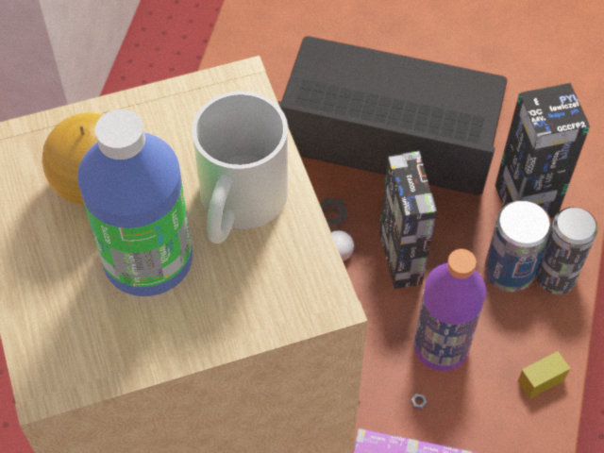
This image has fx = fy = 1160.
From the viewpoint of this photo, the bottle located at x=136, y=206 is 0.8 m away.
